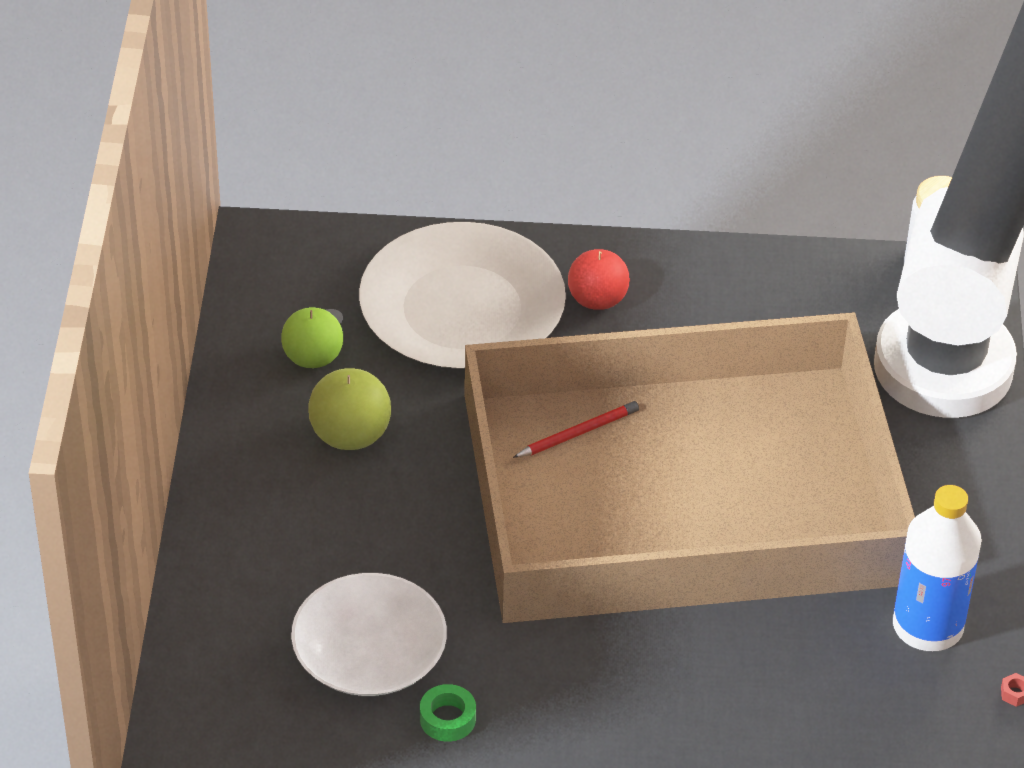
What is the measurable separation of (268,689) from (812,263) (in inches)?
31.46

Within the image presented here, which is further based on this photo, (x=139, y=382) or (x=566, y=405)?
(x=566, y=405)

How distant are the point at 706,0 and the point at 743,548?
210.5 centimetres

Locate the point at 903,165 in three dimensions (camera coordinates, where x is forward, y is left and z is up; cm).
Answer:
(465.2, -58.6, 32.7)

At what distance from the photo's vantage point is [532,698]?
2.91m

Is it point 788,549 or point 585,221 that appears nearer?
point 788,549

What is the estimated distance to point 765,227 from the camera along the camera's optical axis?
4554 mm

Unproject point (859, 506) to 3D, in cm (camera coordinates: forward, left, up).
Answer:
(308.1, -34.4, -12.1)

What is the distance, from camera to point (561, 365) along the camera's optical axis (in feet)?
10.34

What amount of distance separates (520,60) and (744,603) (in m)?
1.95

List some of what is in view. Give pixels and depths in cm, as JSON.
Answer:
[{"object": "bowl", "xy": [369, 634], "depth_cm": 295.8}, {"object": "nut", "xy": [1010, 694], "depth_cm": 291.1}]

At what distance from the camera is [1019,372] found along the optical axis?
10.550ft

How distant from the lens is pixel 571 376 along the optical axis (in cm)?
316.6

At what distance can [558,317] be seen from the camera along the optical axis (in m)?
3.22

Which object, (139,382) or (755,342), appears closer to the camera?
(139,382)

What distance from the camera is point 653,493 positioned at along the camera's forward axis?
3088 millimetres

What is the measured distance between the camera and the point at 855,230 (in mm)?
4553

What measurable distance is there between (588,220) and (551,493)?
59.61 inches
